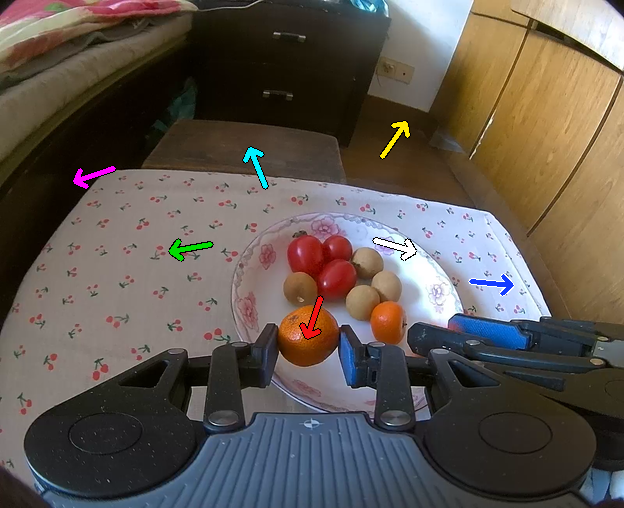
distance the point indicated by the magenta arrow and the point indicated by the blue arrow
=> 22.6 inches
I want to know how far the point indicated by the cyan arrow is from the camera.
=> 14.9 inches
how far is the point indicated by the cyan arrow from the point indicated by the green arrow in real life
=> 8.2 inches
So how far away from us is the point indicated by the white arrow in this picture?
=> 10.2 inches
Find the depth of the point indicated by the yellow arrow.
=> 47.8 inches
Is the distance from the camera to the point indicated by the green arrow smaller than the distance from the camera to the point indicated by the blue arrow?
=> yes
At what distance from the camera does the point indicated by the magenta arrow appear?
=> 11.0 inches
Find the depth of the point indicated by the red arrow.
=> 5.2 inches
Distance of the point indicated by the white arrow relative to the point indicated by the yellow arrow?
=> 47.6 inches
